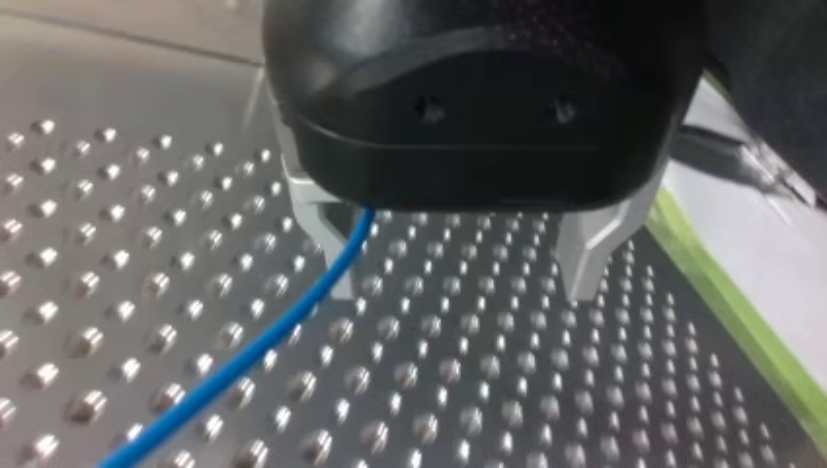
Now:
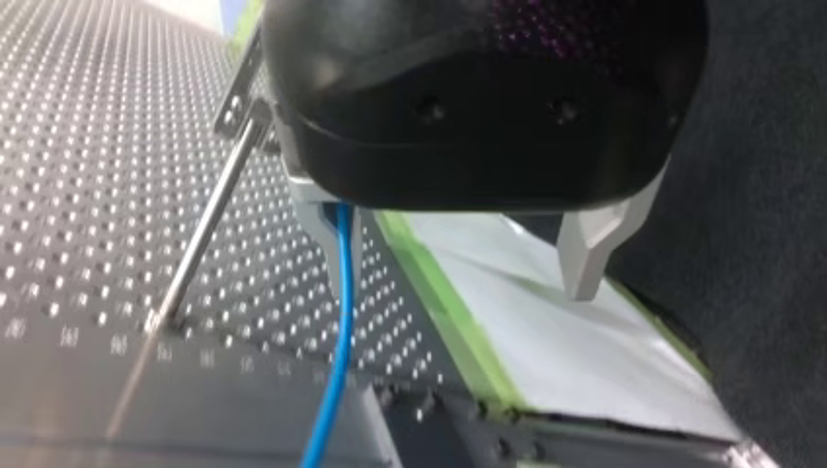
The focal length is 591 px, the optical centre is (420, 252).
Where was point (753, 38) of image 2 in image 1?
out of view
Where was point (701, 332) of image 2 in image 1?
[727, 58]
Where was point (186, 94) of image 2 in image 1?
out of view
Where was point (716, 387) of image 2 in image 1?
[735, 101]
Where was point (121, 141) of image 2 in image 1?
out of view
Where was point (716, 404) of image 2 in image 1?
[733, 116]
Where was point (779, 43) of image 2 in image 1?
out of view
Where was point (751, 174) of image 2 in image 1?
out of view
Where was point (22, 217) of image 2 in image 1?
out of view
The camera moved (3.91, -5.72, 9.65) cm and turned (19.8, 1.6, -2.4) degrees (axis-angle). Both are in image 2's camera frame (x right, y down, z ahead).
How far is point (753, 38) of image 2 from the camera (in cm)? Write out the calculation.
In image 1: out of view, so can't triangulate
Estimated depth ≈ 74.1 cm
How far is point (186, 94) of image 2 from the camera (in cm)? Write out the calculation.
In image 1: out of view, so can't triangulate
Estimated depth ≈ 57.4 cm
